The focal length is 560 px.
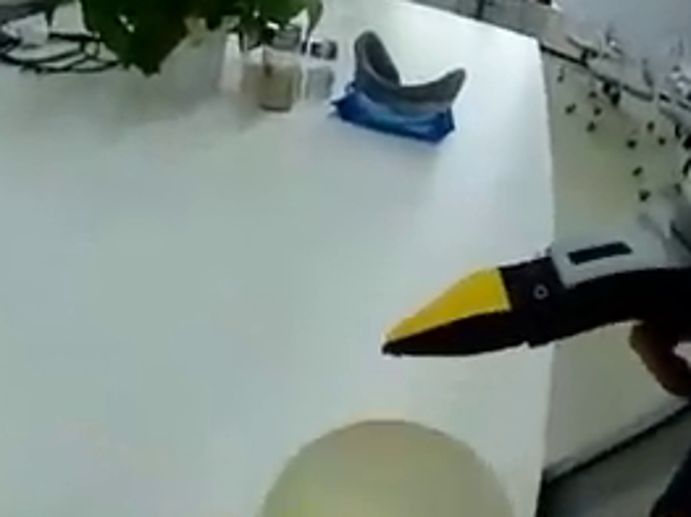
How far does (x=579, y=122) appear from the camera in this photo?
3.70 meters

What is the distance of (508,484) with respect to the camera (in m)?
0.37

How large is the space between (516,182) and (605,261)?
0.60 metres

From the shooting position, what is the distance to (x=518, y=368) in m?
0.47

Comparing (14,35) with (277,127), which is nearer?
(277,127)

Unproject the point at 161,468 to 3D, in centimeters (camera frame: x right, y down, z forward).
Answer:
(-11.4, 13.5, 32.3)

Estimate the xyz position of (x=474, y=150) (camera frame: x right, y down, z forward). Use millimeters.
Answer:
(197, -161, 819)

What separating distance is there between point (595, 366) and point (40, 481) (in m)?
1.89

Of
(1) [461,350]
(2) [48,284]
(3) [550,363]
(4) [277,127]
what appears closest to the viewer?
(1) [461,350]

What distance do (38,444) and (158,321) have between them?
0.14m

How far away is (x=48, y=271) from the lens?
0.44 metres

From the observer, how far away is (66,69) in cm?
83.1

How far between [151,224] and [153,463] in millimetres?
269

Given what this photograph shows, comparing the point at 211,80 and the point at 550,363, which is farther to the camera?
the point at 211,80

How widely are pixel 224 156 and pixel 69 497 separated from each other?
18.38 inches

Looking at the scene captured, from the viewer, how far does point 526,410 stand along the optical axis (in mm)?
428

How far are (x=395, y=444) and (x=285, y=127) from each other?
674 mm

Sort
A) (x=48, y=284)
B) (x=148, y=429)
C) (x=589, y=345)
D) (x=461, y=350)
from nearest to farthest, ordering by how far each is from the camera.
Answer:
(x=461, y=350) → (x=148, y=429) → (x=48, y=284) → (x=589, y=345)

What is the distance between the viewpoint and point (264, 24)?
2.448 feet

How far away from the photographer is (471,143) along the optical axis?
2.769 ft

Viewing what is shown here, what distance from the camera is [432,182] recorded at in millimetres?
709

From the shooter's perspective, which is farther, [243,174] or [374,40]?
[374,40]

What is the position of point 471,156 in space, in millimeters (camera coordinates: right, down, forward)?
(189, -150, 804)
